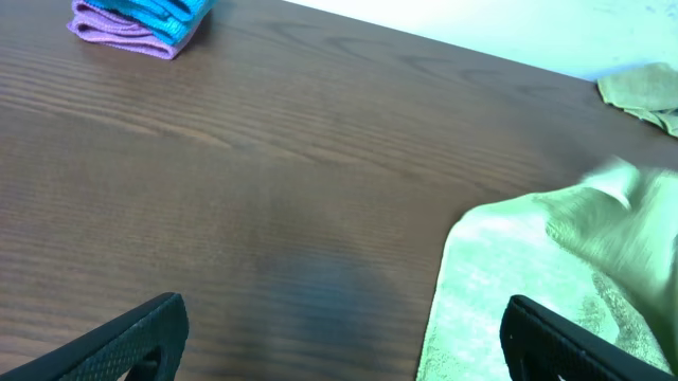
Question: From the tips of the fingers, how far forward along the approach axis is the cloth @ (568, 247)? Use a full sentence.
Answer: Moving straight along its axis, the tool tip reaches the level of the cloth @ (568, 247) after 18.3 cm.

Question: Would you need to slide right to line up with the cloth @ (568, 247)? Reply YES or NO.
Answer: YES

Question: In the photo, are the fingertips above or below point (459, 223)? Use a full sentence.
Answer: In the photo, the fingertips are below point (459, 223).

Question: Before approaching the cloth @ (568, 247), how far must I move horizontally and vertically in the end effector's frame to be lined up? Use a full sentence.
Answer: Aligning the claw with the cloth @ (568, 247) in the gripper's frame takes 20.4 cm right and 10.8 cm down.

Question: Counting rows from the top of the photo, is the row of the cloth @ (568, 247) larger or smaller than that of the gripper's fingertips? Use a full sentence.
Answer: The row number is smaller for the cloth @ (568, 247).

